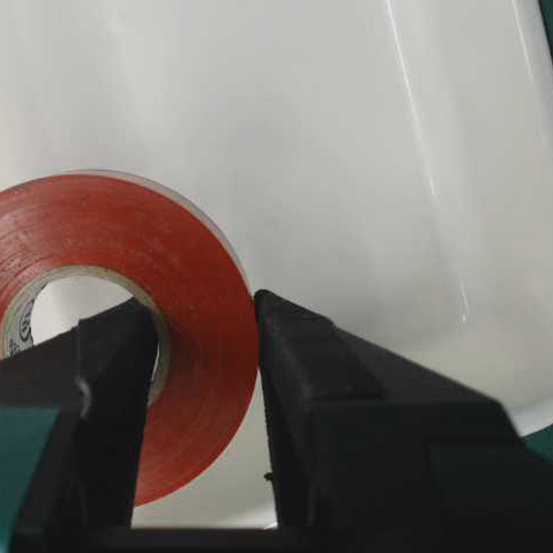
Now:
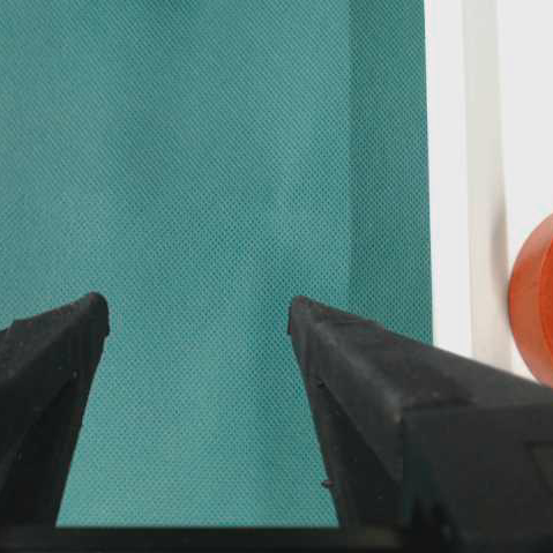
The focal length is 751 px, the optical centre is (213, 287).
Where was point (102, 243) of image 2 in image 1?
out of view
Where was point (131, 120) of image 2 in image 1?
out of view
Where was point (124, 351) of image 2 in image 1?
out of view
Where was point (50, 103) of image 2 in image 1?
out of view
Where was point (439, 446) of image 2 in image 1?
on the gripper
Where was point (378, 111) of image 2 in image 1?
out of view
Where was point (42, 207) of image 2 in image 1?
out of view
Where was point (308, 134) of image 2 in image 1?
out of view
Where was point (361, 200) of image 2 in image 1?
out of view
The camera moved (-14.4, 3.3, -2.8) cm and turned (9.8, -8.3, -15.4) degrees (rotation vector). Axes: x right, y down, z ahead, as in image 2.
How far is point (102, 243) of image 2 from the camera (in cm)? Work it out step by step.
Same point in image 1: out of view, so can't triangulate
Estimated depth ≈ 23.8 cm
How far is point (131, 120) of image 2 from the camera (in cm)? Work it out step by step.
Same point in image 1: out of view, so can't triangulate
Estimated depth ≈ 24.3 cm
